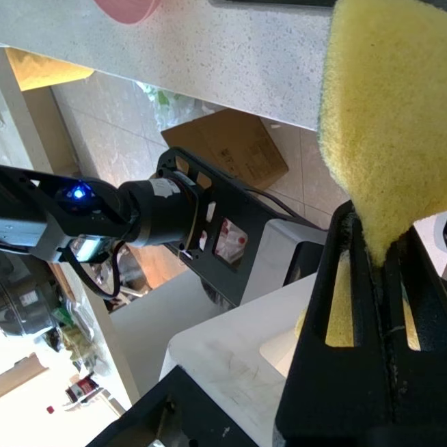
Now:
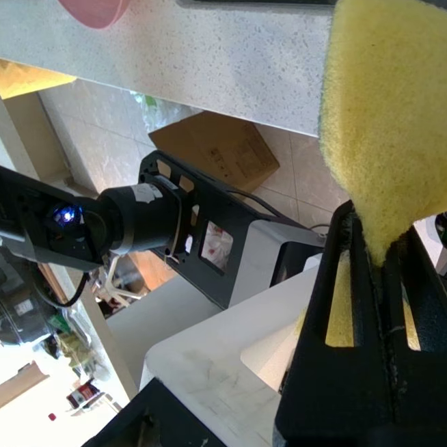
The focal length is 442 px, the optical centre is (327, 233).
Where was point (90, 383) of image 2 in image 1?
[90, 377]
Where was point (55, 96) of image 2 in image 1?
[68, 92]
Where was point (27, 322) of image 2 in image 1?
[31, 313]
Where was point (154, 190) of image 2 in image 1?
[172, 185]
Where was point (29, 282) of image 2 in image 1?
[35, 274]
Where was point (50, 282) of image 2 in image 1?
[56, 275]
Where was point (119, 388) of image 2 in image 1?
[118, 384]
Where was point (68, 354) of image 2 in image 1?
[70, 347]
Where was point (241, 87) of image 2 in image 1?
[268, 87]
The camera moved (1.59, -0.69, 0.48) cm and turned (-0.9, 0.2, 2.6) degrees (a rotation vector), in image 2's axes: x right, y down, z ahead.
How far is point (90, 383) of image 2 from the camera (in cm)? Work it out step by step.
Match in image 1: (90, 377)
Lens distortion: small
Corrected for the turn = (90, 377) rotated by (0.9, -0.2, -2.6) degrees = (96, 380)
Parallax in x = 96 - 90 = 6 px, too small to triangulate
Depth ≈ 158.9 cm
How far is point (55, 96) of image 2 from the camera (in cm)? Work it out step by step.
Match in image 1: (68, 92)
Lens distortion: small
Corrected for the turn = (68, 92) rotated by (0.9, -0.2, -2.6) degrees = (58, 96)
Parallax in x = 58 - 55 = 3 px, too small to triangulate
Depth ≈ 274.1 cm
